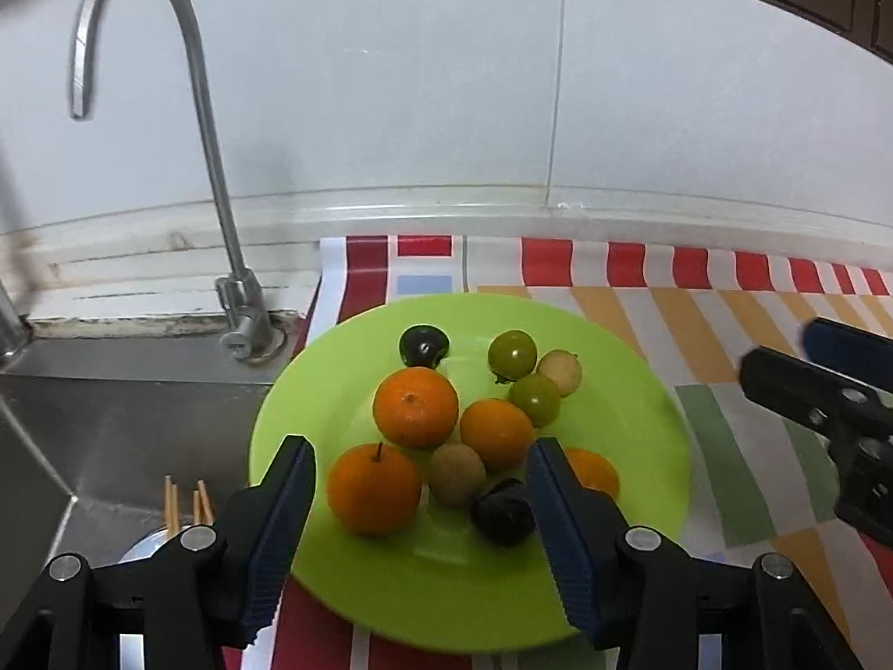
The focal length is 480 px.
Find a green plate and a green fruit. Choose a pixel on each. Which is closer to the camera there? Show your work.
Green plate: at (435, 586), depth ≈ 17.3 cm
Green fruit: at (535, 395), depth ≈ 23.0 cm
Comparison: 17.3 < 23.0
Closer to the camera: green plate
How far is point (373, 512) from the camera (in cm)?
18.2
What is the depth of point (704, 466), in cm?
22.2
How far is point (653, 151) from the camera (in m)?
0.333
